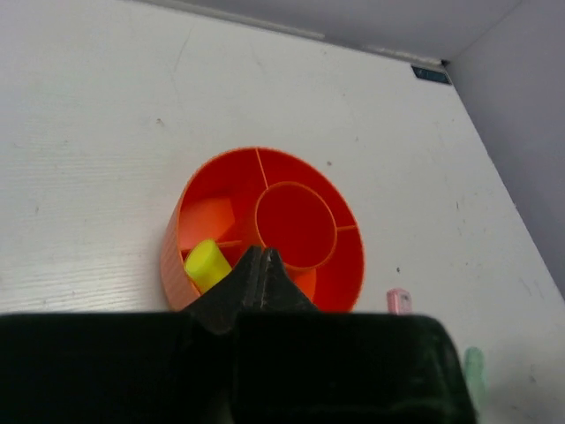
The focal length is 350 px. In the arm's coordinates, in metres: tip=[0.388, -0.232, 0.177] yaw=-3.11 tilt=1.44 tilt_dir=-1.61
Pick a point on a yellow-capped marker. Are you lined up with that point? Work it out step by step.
Yellow-capped marker: at (207, 265)
Where the gripper would land if lowered vertically: (173, 329)
Offset right in the picture: about -0.009 m (measured parallel to the ground, though from here the point appears right of the landing spot)
Offset up in the picture: about 0.014 m
Picture right, in the arm's axes = (cos(yaw), sin(yaw)) = (cos(-3.11), sin(-3.11)) = (-1.000, -0.032)
Picture up, in the arm's axes = (-sin(yaw), cos(yaw)) = (0.032, -1.000)
Move = offset right * picture right + offset up * picture up = -0.009 * (-1.000, -0.032) + 0.014 * (0.032, -1.000) = (0.009, -0.014) m
New position = tip + move = (0.388, -0.232) + (0.009, -0.014) = (0.397, -0.246) m
Distance to move = sqrt(0.009^2 + (-0.014)^2) = 0.017 m
Lined up (within 0.02 m)? 0.017 < 0.02, so yes
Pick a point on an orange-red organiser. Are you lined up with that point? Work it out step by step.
Orange-red organiser: at (277, 198)
Where the gripper would land if lowered vertically: (173, 329)
Offset right in the picture: about 0.035 m
Offset up in the picture: about 0.071 m
Picture right, in the arm's axes = (cos(yaw), sin(yaw)) = (cos(-3.11), sin(-3.11)) = (-1.000, -0.032)
Picture up, in the arm's axes = (-sin(yaw), cos(yaw)) = (0.032, -1.000)
Move = offset right * picture right + offset up * picture up = 0.035 * (-1.000, -0.032) + 0.071 * (0.032, -1.000) = (-0.033, -0.072) m
New position = tip + move = (0.388, -0.232) + (-0.033, -0.072) = (0.355, -0.304) m
Distance to move = sqrt((-0.033)^2 + (-0.072)^2) = 0.079 m
Lined up (within 0.02 m)? 0.079 >= 0.02, so no
